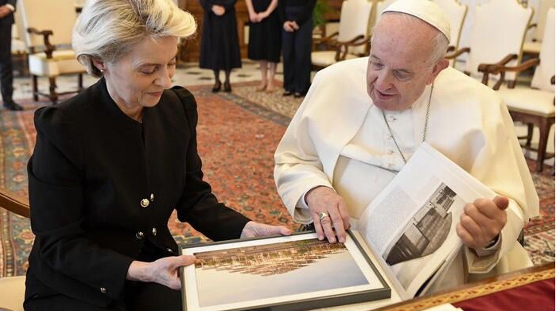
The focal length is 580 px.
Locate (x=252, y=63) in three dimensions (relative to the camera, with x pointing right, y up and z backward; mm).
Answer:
(-509, 1789, -11273)

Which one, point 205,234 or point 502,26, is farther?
point 502,26

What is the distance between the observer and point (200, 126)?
629 centimetres

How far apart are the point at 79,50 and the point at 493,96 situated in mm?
1406

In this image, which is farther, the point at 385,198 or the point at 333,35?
the point at 333,35

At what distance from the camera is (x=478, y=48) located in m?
6.05

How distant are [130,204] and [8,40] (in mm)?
6051

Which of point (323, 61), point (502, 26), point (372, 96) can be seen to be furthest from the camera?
point (323, 61)

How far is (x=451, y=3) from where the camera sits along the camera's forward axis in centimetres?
655

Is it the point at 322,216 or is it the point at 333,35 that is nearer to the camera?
the point at 322,216

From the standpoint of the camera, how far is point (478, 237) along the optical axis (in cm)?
157

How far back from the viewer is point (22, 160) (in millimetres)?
5148

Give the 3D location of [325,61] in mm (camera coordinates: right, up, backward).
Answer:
(641, 1278, -7863)

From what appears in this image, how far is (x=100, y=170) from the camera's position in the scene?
1663 millimetres

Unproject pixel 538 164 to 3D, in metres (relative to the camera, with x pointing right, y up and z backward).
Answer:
(2.24, -0.07, -4.97)

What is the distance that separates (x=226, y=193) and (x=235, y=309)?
318 centimetres

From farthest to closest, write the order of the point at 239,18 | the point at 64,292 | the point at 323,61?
the point at 239,18, the point at 323,61, the point at 64,292

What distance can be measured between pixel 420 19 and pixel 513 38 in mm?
4426

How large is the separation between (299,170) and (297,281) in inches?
31.5

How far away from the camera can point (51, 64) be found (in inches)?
278

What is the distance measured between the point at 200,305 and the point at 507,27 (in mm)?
5382

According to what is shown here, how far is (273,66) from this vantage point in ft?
28.0

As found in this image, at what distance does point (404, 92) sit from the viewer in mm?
1950
